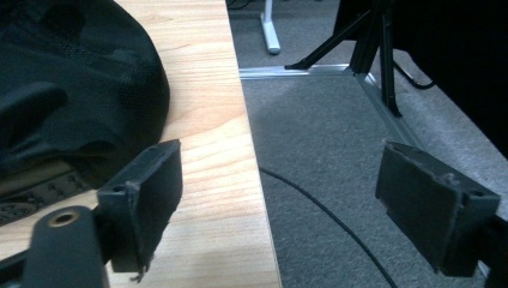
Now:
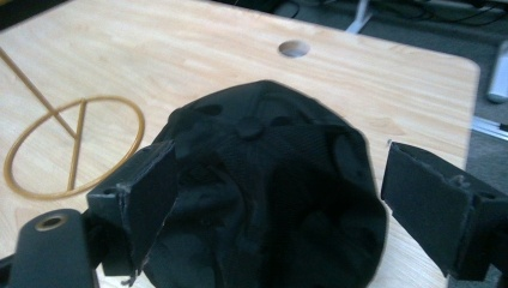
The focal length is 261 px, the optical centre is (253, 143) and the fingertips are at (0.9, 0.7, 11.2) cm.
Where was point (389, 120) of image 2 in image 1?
[155, 15]
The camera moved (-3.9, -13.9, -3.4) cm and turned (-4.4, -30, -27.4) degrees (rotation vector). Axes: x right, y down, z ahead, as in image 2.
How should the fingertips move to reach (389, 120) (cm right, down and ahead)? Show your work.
Same point in image 1: (155, 15)
Lens distortion: small
Without the rotation = (155, 15) rotated by (4.4, 30, 27.4) degrees = (368, -11)
Shift in y = -11 - 120 = -131 px
Pixels from centre = -11 - 143 = -154 px
Depth = (focal length * move down - pixels from centre * move ahead) / shift = (261 * (-13.9) - (-154) * (-3.4)) / (-131) = (-3627.9 - 523.6) / (-131) = -4151.5 / (-131) = 31.7 cm
Right of the camera: about 16.7 cm
Down from the camera: about -2.8 cm
From the fingertips = (right, down, depth) - fingertips = (16.7, -2.8, 31.7) - (0.9, 0.7, 11.2) = (15.8, -3.5, 20.5) cm
Between the fingers? no
